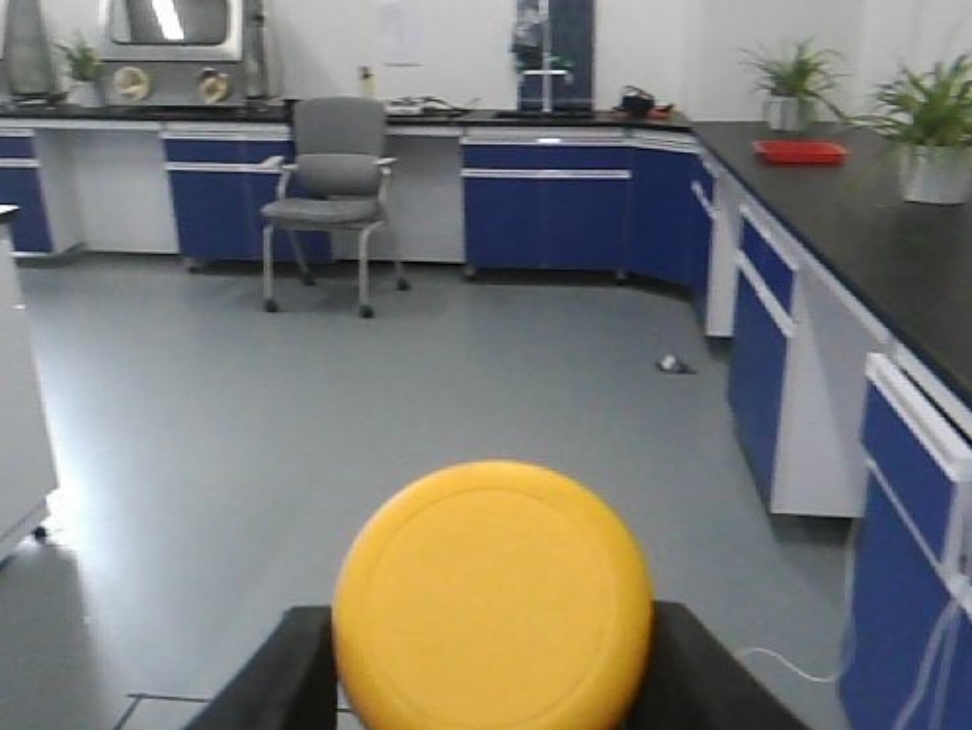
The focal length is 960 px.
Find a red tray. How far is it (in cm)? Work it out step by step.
Pixel: (773, 151)
Edge pixels: (756, 150), (845, 153)
Size in the image = √((845 − 756)² + (153 − 150)²) = 89 px
Physical size ≈ 27.2 cm
Distance = focal length × physical size ÷ size in the image = 960 × 27.2 ÷ 89 = 293.4 cm
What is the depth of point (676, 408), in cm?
316.4
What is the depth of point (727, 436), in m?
2.955
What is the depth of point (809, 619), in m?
2.029
